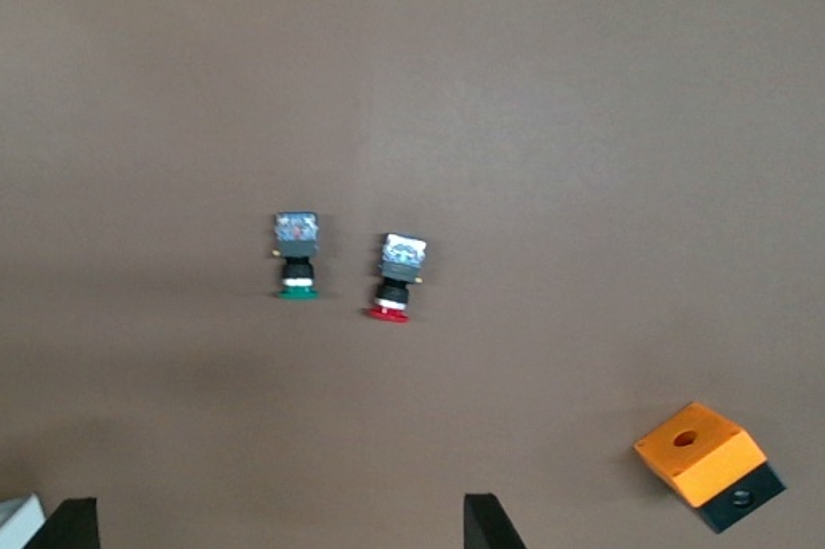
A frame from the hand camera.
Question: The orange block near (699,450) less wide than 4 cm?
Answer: no

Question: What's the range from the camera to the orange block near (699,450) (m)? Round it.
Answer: 0.52 m

